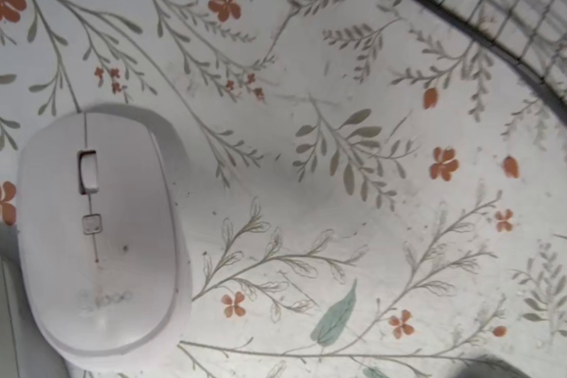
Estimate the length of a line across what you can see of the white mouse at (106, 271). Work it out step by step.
Physical size ≈ 9.7 cm
Edges: (79, 114), (124, 369)
Size in pixels = sqrt((124 - 79)^2 + (369 - 114)^2) = 259 px
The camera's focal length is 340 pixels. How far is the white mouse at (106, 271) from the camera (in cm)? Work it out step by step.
Depth = focal length * physical size / size in pixels = 340 * 9.7 / 259 = 12.7 cm
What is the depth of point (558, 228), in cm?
18.6
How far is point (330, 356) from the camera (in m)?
0.17
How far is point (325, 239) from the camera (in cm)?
16.7
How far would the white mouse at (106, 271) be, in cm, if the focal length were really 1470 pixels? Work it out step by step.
Depth = focal length * physical size / size in pixels = 1470 * 9.7 / 259 = 55.1 cm
